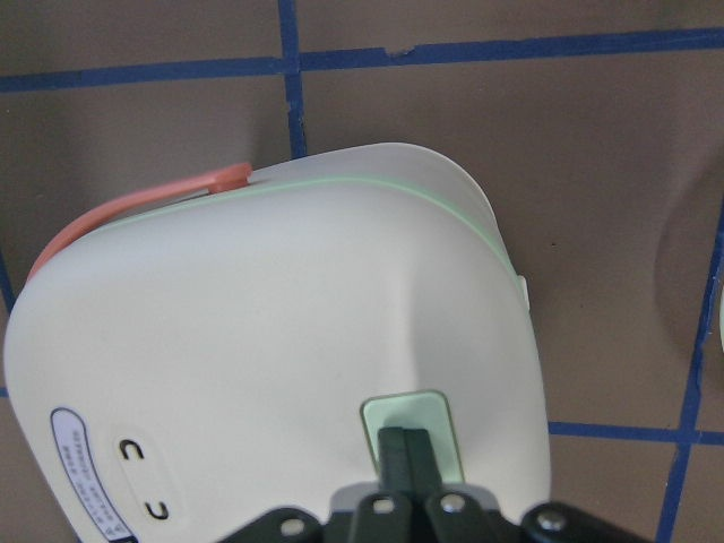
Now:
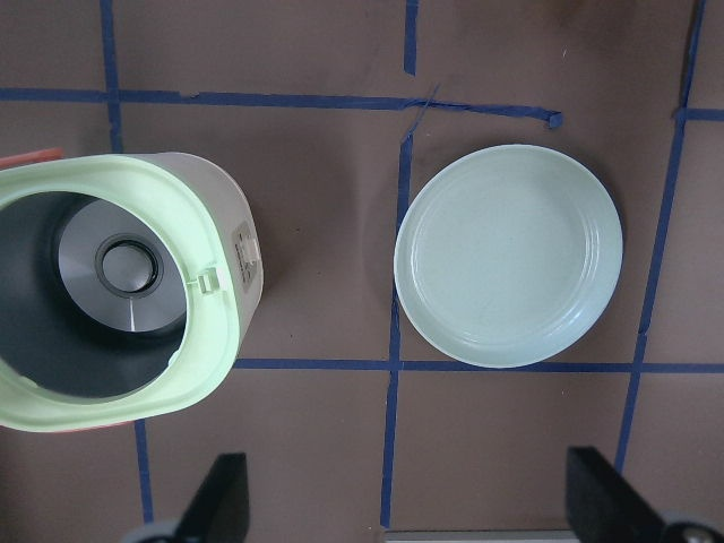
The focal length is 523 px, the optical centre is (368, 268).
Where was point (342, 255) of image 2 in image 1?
[620, 280]
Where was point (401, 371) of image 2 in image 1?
[695, 445]
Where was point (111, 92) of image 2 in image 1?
[289, 57]
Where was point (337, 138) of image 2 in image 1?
[630, 102]
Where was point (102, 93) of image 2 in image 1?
[277, 60]
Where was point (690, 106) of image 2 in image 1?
out of view
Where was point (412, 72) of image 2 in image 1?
out of view
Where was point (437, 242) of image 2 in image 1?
out of view
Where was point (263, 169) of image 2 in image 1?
[505, 156]
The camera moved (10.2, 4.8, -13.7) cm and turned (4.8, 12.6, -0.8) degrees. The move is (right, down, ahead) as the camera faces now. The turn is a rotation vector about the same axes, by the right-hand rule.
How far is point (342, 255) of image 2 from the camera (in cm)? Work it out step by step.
In image 1: (620, 280)
Lens distortion: small
Corrected for the turn = (620, 280) rotated by (-4.8, -12.6, 0.8) degrees = (490, 324)
Shift in x = 490 - 342 = 148 px
Pixels from centre = 490 - 368 = 122 px
Depth = (focal length * move right - pixels from centre * move ahead) / shift = (523 * 10.2 - 122 * (-13.7)) / 148 = (5334.6 - (-1671.4)) / 148 = 7006 / 148 = 47.3 cm
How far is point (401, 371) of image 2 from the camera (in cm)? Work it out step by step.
In image 1: (695, 445)
Lens distortion: small
Corrected for the turn = (695, 445) rotated by (-4.8, -12.6, 0.8) degrees = (557, 478)
Shift in x = 557 - 401 = 156 px
Pixels from centre = 557 - 368 = 189 px
Depth = (focal length * move right - pixels from centre * move ahead) / shift = (523 * 10.2 - 189 * (-13.7)) / 156 = (5334.6 - (-2589.3)) / 156 = 7923.9 / 156 = 50.8 cm
